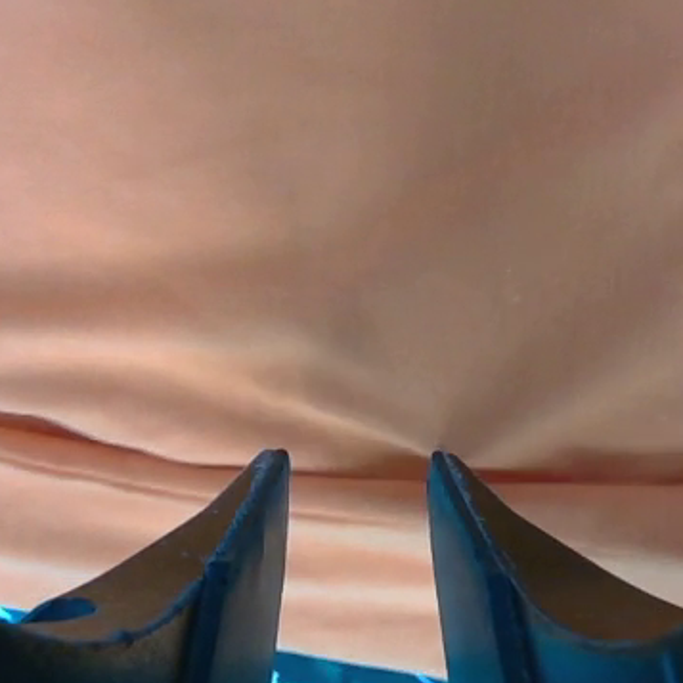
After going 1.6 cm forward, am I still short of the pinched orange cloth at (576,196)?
Yes
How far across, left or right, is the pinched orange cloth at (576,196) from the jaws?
It's 0.039 m to the right.
